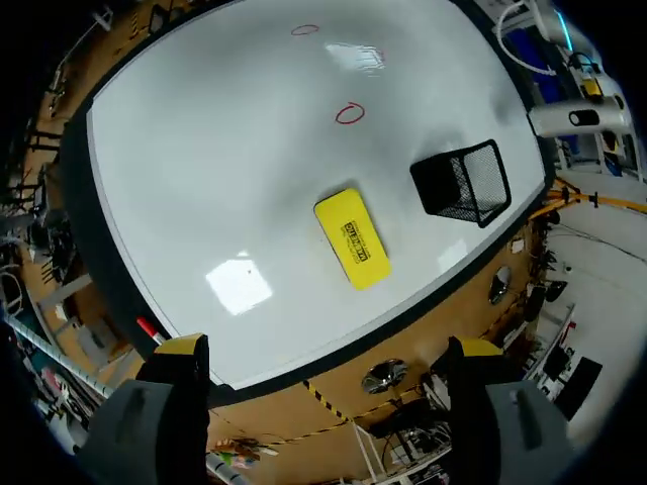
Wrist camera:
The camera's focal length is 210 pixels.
1. I'm curious how long the yellow eraser at (342, 214) is. Use mm. A rough figure will do. Answer in a sentence.
It measures roughly 106 mm.
2. Jaw opening for the yellow eraser at (342, 214)? Use mm. A rough figure will do. Tell me briefly.
About 48 mm.
3. How far does the camera sit from the yellow eraser at (342, 214)? Use mm. A rough figure will do. Answer in a sentence.
That's 218 mm.
